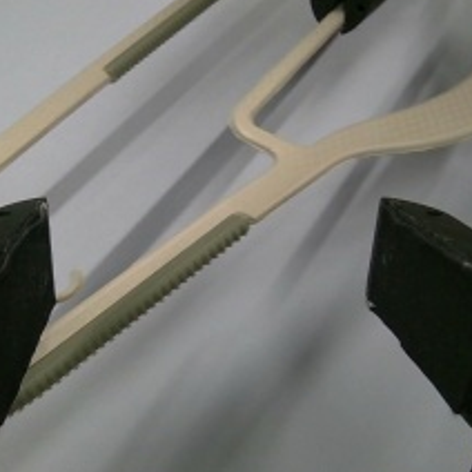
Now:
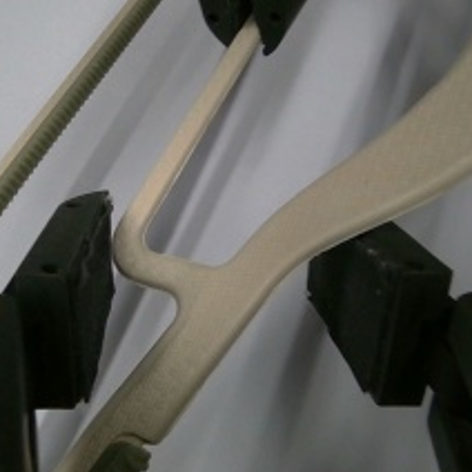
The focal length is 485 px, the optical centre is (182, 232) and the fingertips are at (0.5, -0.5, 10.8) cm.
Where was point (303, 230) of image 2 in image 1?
[356, 142]
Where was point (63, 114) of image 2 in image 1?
[174, 24]
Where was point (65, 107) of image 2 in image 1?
[176, 20]
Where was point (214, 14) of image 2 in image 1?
out of view
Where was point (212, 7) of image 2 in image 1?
out of view
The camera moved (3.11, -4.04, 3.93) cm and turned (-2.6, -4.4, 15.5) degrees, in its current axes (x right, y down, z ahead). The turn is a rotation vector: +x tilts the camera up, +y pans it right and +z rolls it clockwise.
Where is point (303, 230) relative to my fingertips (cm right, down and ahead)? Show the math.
Same point in image 1: (356, 142)
Lens distortion: small
Without the rotation = (356, 142) rotated by (2.6, 4.4, -15.5) degrees = (366, 66)
Shift in y = 66 - 230 = -164 px
Pixels from centre = 66 - 232 = -166 px
Depth = (focal length * move down - pixels from centre * move ahead) / shift = (485 * (-4.04) - (-166) * 3.93) / (-164) = (-1959.4 - (-652.38)) / (-164) = -1307.02 / (-164) = 8.0 cm
Right of the camera = (x - centre x) * depth / focal length = (303 - 182) * 8.0 / 485 = 2.0 cm
Down from the camera = (y - centre y) * depth / focal length = (230 - 232) * 8.0 / 485 = 0.0 cm
From the fingertips = (right, down, depth) - fingertips = (2.0, 0.0, 8.0) - (0.5, -0.5, 10.8) = (1.5, 0.5, -2.8) cm
Would the fingertips close on that exact spot? maybe
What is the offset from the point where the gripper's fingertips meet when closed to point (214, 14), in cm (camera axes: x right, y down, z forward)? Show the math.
Same point in image 1: out of view, so can't triangulate
Depth by eye: about 12.5 cm
Right of the camera = (x - centre x) * depth / focal length = (214 - 182) * 12.5 / 485 = 0.8 cm
Down from the camera = (y - centre y) * depth / focal length = (14 - 232) * 12.5 / 485 = -5.6 cm
From the fingertips = (right, down, depth) - fingertips = (0.8, -5.6, 12.5) - (0.5, -0.5, 10.8) = (0.3, -5.1, 1.7) cm
Would the fingertips close on that exact spot? no
